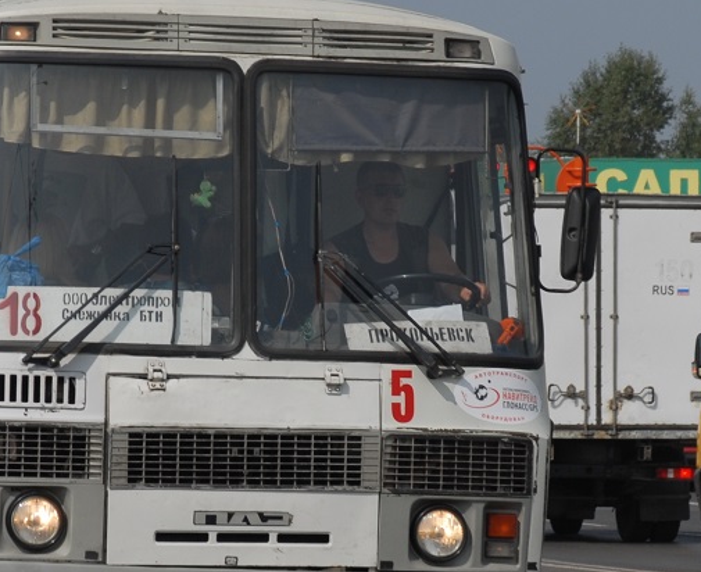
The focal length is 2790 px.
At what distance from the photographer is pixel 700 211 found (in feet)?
93.2

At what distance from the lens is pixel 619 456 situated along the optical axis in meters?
27.8

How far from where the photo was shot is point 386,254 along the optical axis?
10.5 m

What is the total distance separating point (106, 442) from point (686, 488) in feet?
60.4

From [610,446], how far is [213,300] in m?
17.8

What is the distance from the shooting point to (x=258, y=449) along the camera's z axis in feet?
33.5

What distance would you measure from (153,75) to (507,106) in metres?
1.39

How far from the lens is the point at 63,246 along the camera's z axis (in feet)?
33.5

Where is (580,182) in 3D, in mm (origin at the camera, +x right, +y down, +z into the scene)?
(955, -428, 11645)

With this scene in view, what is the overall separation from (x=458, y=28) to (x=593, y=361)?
17.2 m

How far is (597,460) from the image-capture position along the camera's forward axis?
2762 cm

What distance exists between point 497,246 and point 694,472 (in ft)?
53.2

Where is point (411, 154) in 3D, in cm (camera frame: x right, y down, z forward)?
(23, -50, 1065)

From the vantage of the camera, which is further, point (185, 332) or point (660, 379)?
point (660, 379)

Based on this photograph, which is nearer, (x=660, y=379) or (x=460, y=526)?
(x=460, y=526)

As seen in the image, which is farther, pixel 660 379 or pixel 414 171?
pixel 660 379

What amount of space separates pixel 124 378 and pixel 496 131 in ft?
5.90

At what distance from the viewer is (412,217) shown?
415 inches

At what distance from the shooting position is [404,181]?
34.7 ft

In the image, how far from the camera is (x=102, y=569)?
10029 millimetres

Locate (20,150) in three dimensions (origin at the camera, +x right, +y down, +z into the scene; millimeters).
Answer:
(-1218, -500, 10282)
